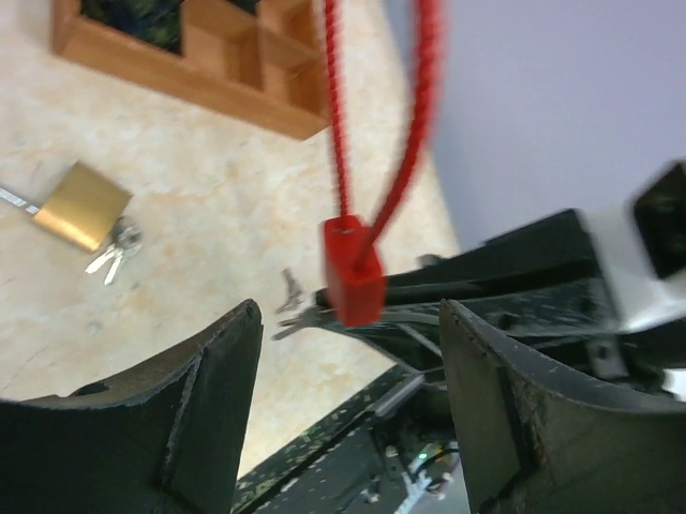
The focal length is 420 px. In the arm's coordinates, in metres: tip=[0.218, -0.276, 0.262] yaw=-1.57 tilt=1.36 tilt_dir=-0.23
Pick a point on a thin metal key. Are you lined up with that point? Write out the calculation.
Thin metal key: at (127, 236)
Going straight down, the gripper lands at: (116, 371)
Error right in the picture ≈ -0.017 m (as if seen from straight overhead; perspective puts the point's pixel right of the landing spot)
Error up in the picture ≈ 0.101 m
Picture right, in the arm's axes = (cos(yaw), sin(yaw)) = (cos(-1.57), sin(-1.57)) = (0.001, -1.000)
Picture up, in the arm's axes = (-sin(yaw), cos(yaw)) = (1.000, 0.001)
Move = error right × picture right + error up × picture up = -0.017 × (0.001, -1.000) + 0.101 × (1.000, 0.001) = (0.101, 0.017) m
Goal = tip + move = (0.218, -0.276) + (0.101, 0.017) = (0.319, -0.259) m
Length of the move = √(0.101² + 0.017²) = 0.102 m
Lined up (within 0.02 m)? 0.102 ≥ 0.02, so no
